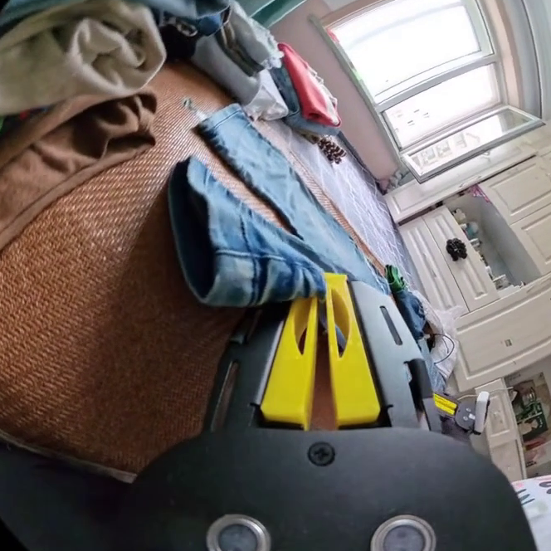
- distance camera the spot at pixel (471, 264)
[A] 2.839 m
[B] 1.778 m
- B
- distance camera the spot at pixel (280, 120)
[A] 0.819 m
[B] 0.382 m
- A
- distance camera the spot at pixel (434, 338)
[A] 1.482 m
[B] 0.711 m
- A
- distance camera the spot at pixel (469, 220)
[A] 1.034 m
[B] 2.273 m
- B
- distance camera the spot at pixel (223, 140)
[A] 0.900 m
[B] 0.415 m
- B
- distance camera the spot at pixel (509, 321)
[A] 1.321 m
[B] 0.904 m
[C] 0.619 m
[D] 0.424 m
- A
